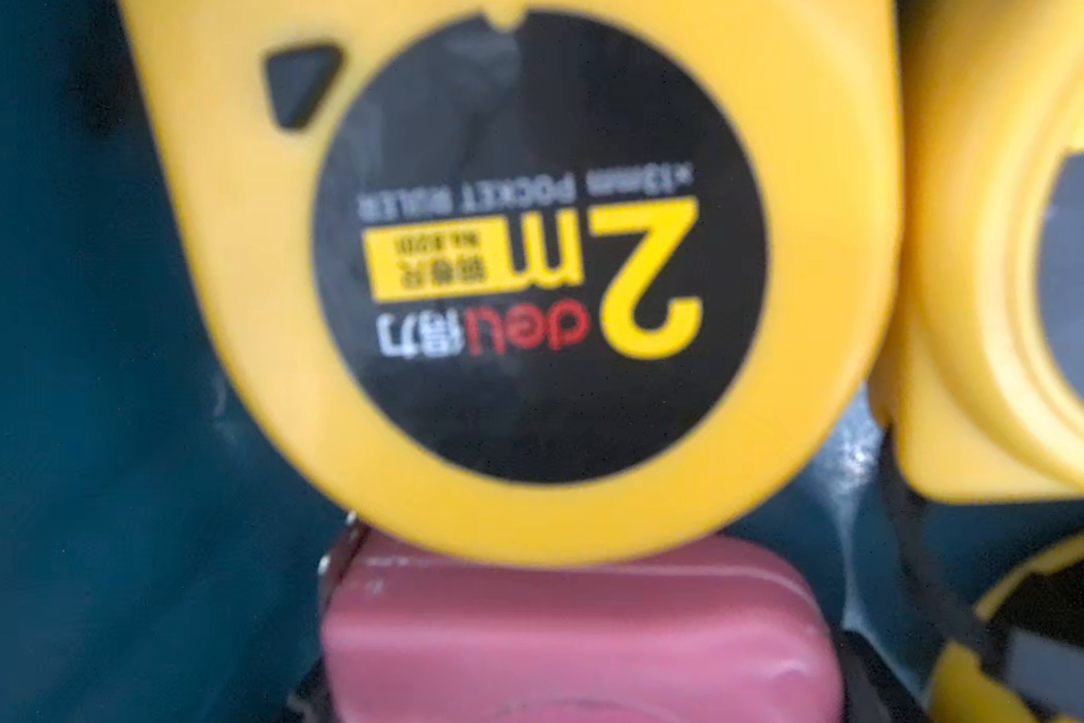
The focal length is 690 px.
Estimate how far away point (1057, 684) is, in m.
0.060
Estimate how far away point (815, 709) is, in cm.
7.2
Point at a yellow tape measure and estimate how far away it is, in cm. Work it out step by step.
Position in the image: (520, 85)
Opposite edges: (194, 272), (897, 144)
Apparent size = √((897 − 194)² + (272 − 144)²) = 715 px
Actual size ≈ 5.4 cm
Depth = focal length × actual size / apparent size = 690 × 5.4 / 715 = 5.2 cm
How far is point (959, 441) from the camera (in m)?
0.060
